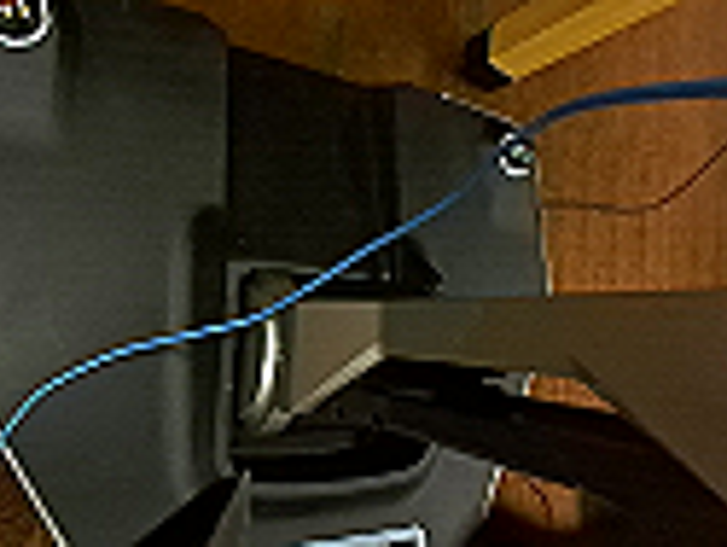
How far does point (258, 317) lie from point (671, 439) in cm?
24.8

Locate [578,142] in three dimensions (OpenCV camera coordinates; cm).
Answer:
(48.3, -29.6, 123.2)

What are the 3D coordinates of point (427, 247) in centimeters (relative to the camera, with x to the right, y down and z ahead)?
(6.7, -2.8, 56.9)

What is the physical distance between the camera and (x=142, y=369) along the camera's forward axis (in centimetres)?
37.6

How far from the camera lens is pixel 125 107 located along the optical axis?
417 mm

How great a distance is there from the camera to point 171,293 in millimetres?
401

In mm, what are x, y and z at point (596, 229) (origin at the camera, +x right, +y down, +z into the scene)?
(527, -99, 1246)

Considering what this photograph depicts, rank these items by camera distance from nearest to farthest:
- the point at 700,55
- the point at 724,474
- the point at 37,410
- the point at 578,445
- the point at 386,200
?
the point at 724,474
the point at 578,445
the point at 37,410
the point at 386,200
the point at 700,55

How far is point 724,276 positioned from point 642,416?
161.1cm

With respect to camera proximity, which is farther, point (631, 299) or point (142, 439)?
point (142, 439)

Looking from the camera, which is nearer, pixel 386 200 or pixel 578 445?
pixel 578 445

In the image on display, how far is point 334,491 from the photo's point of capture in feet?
1.374

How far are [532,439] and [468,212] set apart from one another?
0.416 m

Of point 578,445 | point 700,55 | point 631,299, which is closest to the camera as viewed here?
point 631,299

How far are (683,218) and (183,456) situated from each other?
1.453 m

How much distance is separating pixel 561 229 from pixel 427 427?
3.305ft

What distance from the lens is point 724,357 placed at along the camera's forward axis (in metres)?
0.158

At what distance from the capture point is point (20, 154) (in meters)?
0.371

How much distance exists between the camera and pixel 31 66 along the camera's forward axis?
38.3 centimetres

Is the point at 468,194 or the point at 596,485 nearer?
the point at 596,485

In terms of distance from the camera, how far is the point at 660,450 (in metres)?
0.185

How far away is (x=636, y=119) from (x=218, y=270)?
4.218ft

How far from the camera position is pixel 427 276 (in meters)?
0.551
